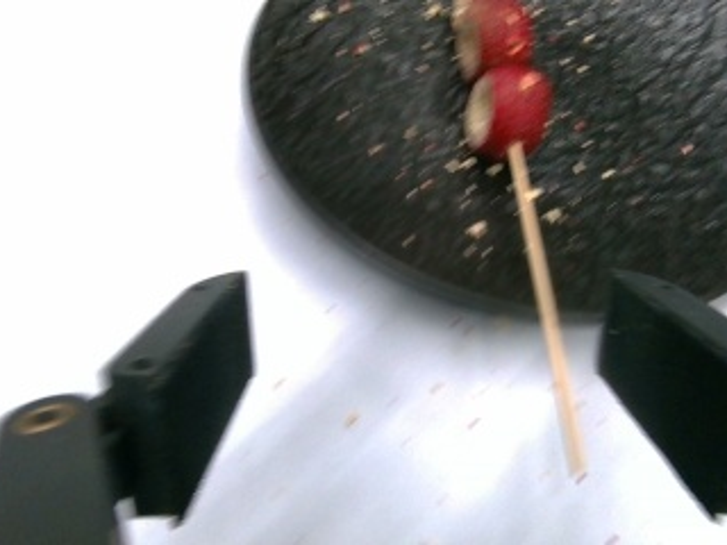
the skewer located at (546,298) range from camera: 13.8cm
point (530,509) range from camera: 13.4cm
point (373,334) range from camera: 15.6cm
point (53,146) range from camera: 18.5cm
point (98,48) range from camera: 20.9cm
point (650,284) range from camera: 8.7cm
